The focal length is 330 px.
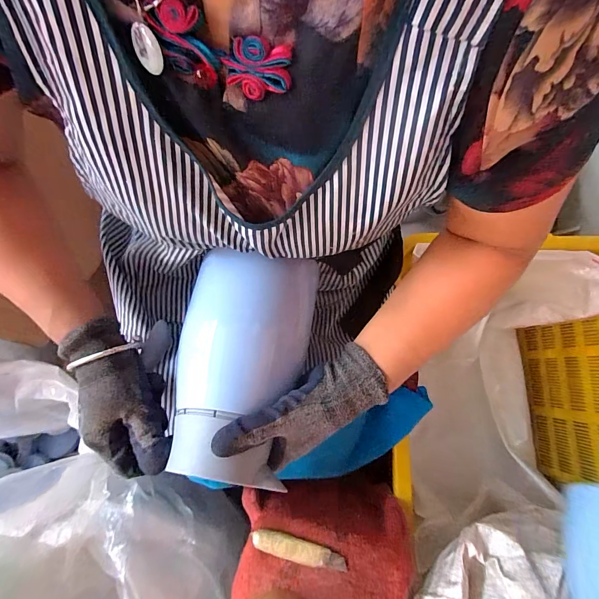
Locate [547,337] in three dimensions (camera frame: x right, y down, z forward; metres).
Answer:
(0.562, 0.085, 0.742)

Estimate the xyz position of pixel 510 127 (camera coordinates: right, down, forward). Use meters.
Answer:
(0.106, -0.086, 0.164)

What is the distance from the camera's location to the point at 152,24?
6.27 inches

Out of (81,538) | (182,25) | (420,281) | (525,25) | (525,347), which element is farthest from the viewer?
(525,347)

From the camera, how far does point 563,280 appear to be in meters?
0.644

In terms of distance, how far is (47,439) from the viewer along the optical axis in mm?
738

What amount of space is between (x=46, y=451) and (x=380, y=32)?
3.095 feet

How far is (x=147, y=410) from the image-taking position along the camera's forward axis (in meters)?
0.301

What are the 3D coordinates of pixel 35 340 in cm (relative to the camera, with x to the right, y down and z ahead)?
(-38.7, 6.0, 48.8)

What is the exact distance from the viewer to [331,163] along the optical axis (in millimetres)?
209

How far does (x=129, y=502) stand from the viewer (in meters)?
0.435

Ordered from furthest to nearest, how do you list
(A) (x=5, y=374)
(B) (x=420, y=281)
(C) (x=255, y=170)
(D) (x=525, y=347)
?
(D) (x=525, y=347) > (A) (x=5, y=374) > (B) (x=420, y=281) > (C) (x=255, y=170)

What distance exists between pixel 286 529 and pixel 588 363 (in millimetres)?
652

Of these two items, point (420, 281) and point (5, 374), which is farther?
point (5, 374)

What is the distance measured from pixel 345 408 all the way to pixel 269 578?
26.8 centimetres

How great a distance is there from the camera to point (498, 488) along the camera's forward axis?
67.1 centimetres

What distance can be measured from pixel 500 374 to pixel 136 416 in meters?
0.791

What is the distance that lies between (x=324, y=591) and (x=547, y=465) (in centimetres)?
60.6

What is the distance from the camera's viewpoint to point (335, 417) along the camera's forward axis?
28.6 cm

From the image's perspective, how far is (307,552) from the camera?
0.385 metres

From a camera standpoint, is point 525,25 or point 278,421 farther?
point 278,421

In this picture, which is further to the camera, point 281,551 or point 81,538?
point 81,538

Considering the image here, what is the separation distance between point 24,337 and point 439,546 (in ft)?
2.599
